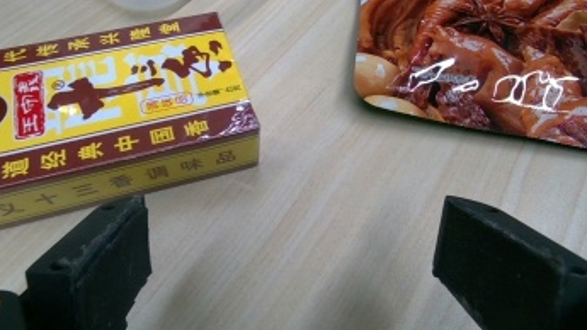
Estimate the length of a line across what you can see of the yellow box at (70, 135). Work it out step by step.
True size ≈ 6.0 cm
Edges: (54, 41), (82, 204)
Apparent size = √((82 - 54)² + (204 - 41)²) = 165 px
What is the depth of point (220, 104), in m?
0.12
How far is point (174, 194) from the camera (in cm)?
13.4
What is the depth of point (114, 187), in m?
0.12
